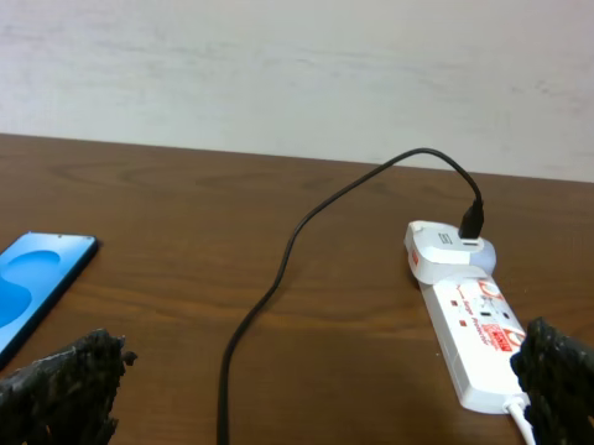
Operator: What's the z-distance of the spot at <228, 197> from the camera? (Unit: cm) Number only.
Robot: 50.2
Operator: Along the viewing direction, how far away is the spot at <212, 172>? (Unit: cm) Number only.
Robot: 56.0
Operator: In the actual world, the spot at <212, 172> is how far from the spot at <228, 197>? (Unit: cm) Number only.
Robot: 7.5
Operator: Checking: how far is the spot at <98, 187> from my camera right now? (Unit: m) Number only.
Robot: 0.507
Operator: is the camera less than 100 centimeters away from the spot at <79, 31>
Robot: yes
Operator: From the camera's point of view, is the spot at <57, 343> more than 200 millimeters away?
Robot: yes
